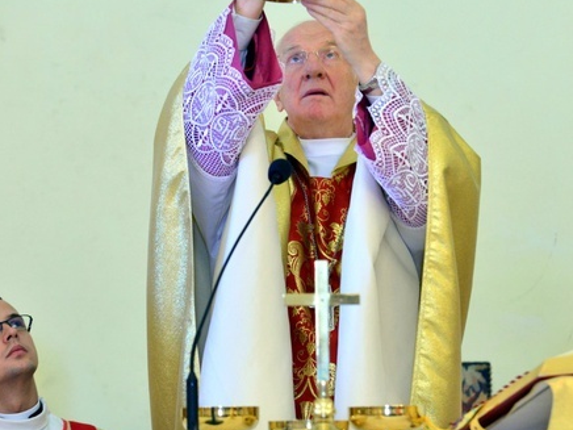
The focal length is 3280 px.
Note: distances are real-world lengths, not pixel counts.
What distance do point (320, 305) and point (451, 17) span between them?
5390 millimetres

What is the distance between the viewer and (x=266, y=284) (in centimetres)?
741

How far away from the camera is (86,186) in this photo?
10.6 m

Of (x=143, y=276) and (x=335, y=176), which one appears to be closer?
(x=335, y=176)

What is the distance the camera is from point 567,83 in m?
10.7

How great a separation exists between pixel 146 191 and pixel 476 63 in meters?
1.16

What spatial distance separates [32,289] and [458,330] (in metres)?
3.22

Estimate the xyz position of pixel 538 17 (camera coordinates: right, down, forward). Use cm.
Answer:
(82, -65, 1072)

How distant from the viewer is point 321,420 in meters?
5.31

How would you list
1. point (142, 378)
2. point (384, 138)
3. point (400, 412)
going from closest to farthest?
1. point (400, 412)
2. point (384, 138)
3. point (142, 378)

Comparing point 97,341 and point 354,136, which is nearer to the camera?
point 354,136

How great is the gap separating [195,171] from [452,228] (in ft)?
2.04

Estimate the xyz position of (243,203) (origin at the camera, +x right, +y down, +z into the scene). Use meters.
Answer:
(-0.10, -0.03, 7.60)

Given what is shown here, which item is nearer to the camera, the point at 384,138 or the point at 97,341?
the point at 384,138

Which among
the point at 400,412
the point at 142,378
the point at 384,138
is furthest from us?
the point at 142,378

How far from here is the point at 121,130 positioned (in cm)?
1067

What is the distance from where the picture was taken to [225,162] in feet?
25.0

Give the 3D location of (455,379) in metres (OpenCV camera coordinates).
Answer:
(0.38, 0.37, 7.44)

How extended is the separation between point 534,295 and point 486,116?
613mm

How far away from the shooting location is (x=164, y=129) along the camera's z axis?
7.70 m

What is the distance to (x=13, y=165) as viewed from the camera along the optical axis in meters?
10.6

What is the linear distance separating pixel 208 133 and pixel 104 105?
3137 millimetres

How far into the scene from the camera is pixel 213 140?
7.56 metres
